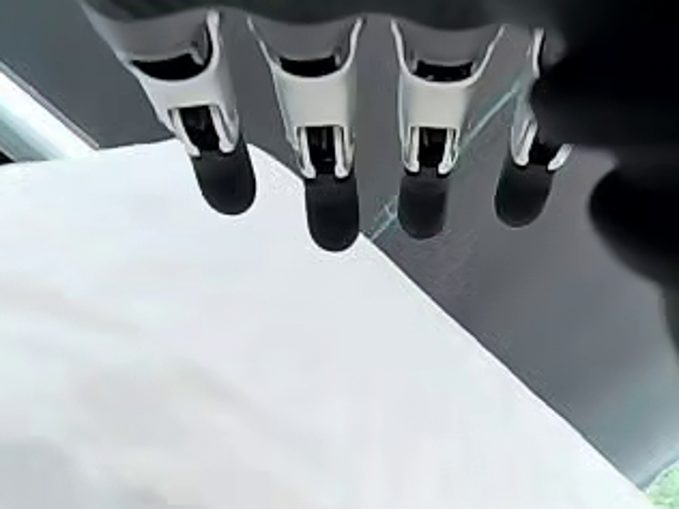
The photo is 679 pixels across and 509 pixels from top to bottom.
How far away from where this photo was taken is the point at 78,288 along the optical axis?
1.201ft

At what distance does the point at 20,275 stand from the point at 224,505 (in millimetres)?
146

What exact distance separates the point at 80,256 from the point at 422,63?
11.98 inches

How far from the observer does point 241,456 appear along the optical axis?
1.104ft

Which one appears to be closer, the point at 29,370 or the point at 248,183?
the point at 248,183

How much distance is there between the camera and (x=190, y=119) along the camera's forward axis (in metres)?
0.169

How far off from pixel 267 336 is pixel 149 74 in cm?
33.3

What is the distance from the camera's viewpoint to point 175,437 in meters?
0.314

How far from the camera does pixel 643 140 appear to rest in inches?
2.33

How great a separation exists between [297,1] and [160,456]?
0.250 m

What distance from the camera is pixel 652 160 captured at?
0.060 m

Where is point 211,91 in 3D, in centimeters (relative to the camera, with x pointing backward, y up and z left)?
(-16.2, 3.5, 2.7)

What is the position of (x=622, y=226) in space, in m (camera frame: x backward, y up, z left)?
(-0.068, 0.003, -0.029)

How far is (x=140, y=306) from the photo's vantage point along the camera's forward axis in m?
0.392

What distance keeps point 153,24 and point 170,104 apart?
0.057 metres

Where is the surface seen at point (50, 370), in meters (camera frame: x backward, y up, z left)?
(-0.297, -0.050, 0.121)

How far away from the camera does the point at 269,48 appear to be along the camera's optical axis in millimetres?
155

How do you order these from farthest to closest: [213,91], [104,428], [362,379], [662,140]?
[362,379]
[104,428]
[213,91]
[662,140]

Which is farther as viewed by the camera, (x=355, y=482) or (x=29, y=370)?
(x=355, y=482)

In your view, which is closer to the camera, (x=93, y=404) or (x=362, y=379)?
(x=93, y=404)

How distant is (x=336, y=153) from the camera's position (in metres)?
0.176

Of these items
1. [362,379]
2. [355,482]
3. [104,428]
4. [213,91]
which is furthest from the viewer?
[362,379]

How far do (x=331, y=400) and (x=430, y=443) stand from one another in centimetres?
10.5
